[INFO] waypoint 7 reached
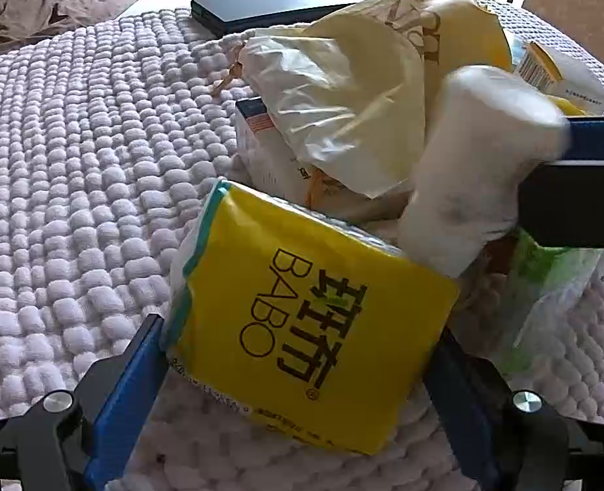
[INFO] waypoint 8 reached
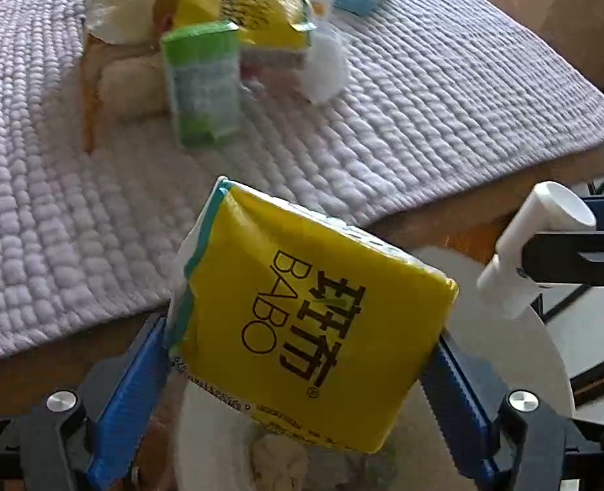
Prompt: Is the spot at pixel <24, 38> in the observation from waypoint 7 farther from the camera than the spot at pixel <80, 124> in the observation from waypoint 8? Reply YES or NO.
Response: YES

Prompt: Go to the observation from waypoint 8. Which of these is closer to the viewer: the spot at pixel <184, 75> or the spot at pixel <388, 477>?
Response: The spot at pixel <184, 75>

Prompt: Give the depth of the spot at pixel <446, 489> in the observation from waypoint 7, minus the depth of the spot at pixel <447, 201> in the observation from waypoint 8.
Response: -4.2 inches

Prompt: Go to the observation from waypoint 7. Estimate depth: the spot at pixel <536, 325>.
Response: 4.0 inches

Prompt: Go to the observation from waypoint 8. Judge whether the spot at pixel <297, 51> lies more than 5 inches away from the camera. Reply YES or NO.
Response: YES

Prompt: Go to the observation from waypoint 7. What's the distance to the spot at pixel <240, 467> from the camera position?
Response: 4.0 inches

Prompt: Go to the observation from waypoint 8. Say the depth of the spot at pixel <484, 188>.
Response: 8.6 inches

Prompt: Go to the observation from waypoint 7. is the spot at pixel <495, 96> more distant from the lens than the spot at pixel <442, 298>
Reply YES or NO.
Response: NO

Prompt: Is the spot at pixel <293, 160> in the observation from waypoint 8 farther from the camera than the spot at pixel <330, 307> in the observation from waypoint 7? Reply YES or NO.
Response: YES

